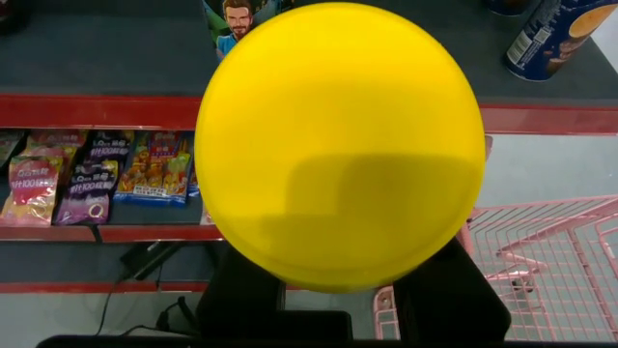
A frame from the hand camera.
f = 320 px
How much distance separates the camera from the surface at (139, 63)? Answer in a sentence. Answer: Looking through the camera, the surface at (139, 63) is about 0.390 m away.
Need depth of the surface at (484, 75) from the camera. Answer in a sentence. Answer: Seen from the camera, the surface at (484, 75) lies at a depth of 0.417 m.
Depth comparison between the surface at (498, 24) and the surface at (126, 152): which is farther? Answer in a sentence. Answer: Measured from the camera, the farther of the surface at (498, 24) and the surface at (126, 152) is the surface at (126, 152).
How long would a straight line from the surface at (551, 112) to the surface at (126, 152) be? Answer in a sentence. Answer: Taking depth into account, the surface at (551, 112) and the surface at (126, 152) are 0.855 m apart.
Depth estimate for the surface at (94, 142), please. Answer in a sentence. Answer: By my estimate, the surface at (94, 142) is 0.805 m from the camera.
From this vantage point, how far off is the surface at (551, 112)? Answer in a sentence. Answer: By my estimate, the surface at (551, 112) is 0.412 m from the camera.
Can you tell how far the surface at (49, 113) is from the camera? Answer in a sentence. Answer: Along the camera's viewing axis, the surface at (49, 113) is 0.367 m out.
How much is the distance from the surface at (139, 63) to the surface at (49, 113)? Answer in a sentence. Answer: The surface at (49, 113) lies at a distance from the surface at (139, 63) of about 0.116 m.
